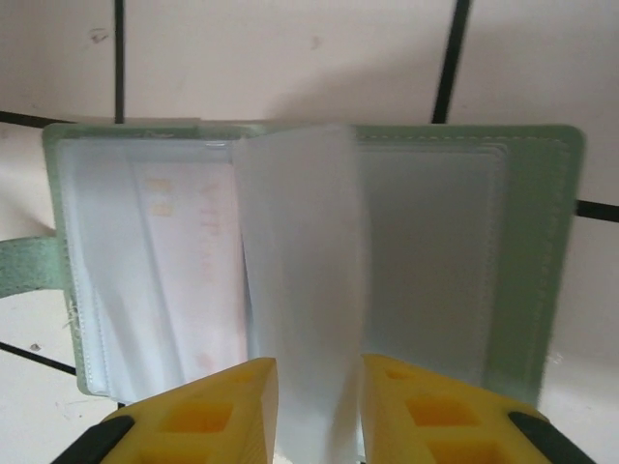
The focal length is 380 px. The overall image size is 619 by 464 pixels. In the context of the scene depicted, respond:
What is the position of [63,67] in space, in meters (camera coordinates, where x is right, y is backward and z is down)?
(-0.082, -0.127, -0.057)

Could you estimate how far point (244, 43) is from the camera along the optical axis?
0.353ft

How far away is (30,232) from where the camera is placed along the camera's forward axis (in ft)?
0.486

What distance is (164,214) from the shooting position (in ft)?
0.394

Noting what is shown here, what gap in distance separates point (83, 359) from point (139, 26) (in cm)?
12.8

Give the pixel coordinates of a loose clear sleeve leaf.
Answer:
[301,251]

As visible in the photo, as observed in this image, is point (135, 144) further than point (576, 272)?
Yes

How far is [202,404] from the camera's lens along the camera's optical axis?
0.070 meters

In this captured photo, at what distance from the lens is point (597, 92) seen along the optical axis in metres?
0.087

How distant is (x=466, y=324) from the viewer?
103mm

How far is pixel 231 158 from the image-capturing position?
0.356ft

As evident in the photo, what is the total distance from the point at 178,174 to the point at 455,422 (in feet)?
0.318

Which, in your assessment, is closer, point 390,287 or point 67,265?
point 390,287

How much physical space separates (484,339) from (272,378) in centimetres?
5.9

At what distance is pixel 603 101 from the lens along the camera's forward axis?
0.087 metres

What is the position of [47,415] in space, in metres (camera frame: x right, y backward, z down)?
(-0.119, -0.172, 0.081)

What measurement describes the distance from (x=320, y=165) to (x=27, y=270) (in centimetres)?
12.6
